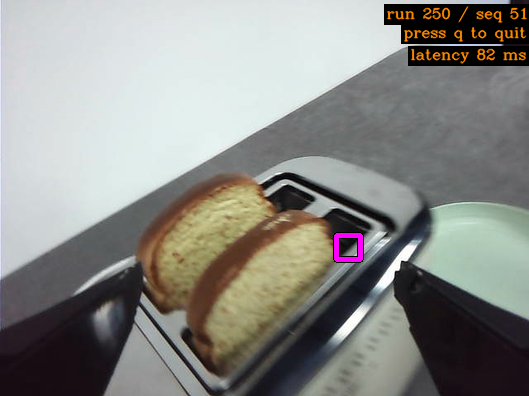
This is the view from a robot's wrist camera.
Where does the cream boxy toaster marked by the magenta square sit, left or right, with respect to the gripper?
right
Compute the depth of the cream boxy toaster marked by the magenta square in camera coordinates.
Estimated at 26.2 centimeters.
